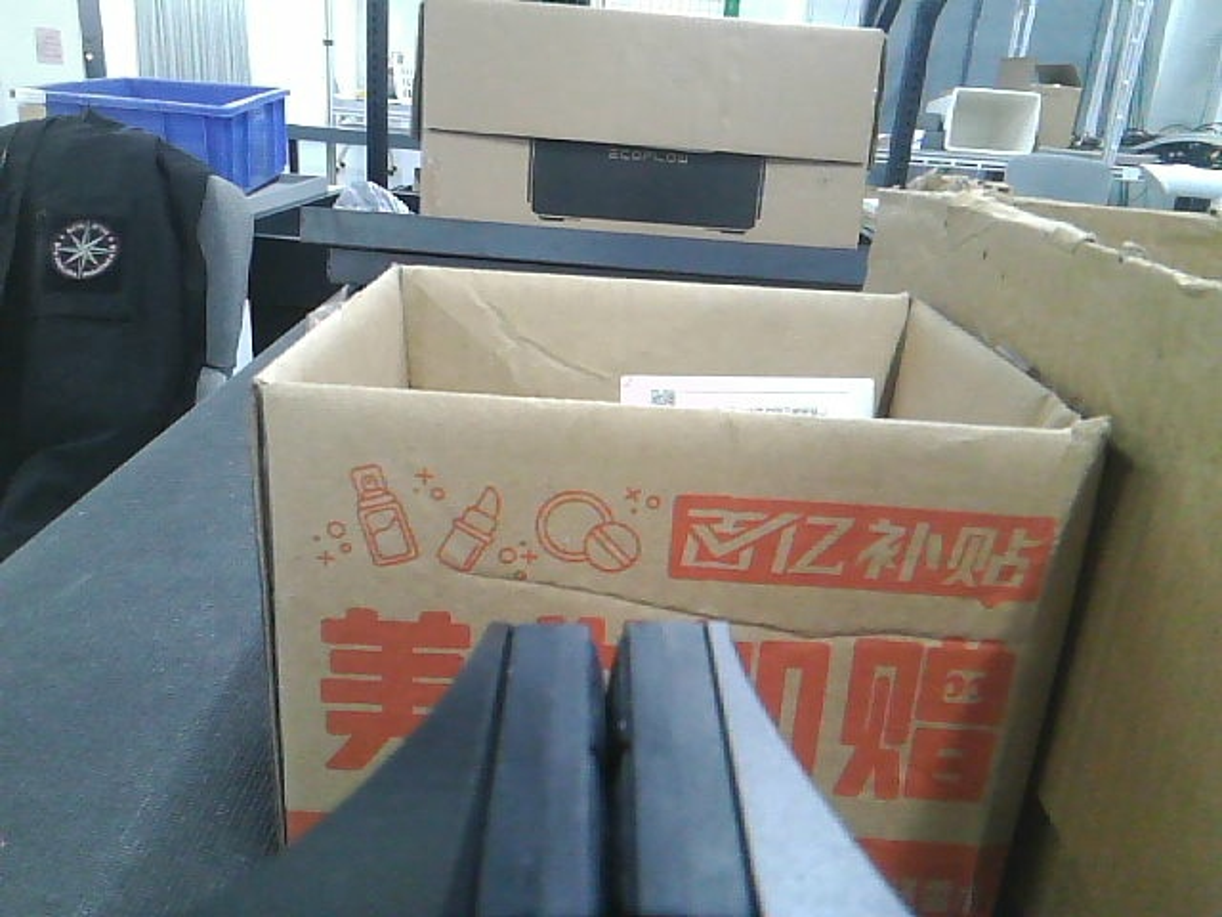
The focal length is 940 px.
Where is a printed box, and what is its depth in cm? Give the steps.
Position in the image: (669, 575)
Edges: (265, 525), (1065, 624)
Apparent size = √((1065 - 265)² + (624 - 525)²) = 806 px
Real size ≈ 19.6 cm
Depth = focal length × real size / apparent size = 940 × 19.6 / 806 = 22.9 cm
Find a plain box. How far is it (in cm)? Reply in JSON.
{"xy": [1127, 497], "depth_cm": 21.8}
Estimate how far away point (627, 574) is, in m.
0.23
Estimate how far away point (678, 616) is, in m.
0.23
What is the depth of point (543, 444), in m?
0.22
